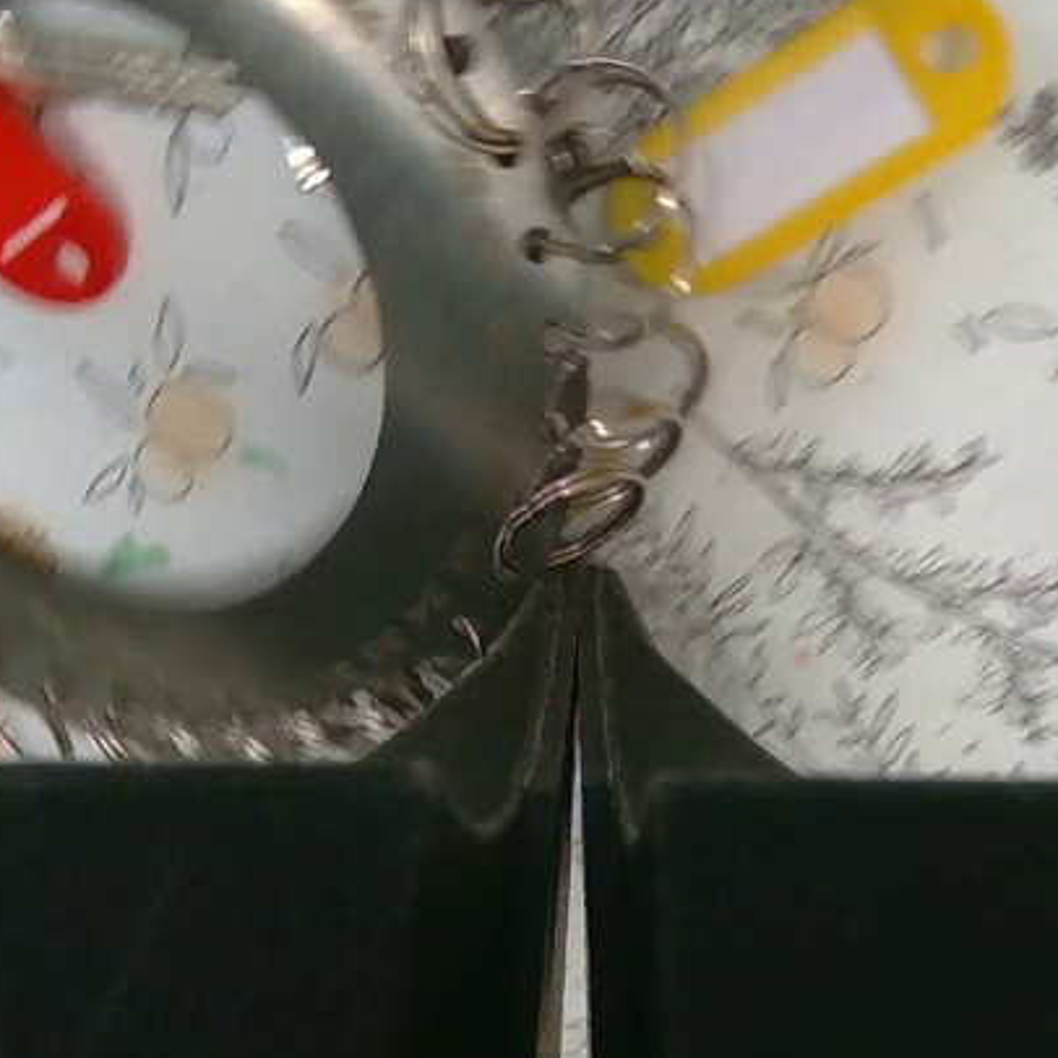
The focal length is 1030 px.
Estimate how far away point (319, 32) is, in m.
0.12
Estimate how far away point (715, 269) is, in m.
0.13
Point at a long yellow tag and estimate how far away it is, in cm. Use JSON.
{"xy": [895, 76], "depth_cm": 11.9}
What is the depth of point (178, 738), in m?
0.17
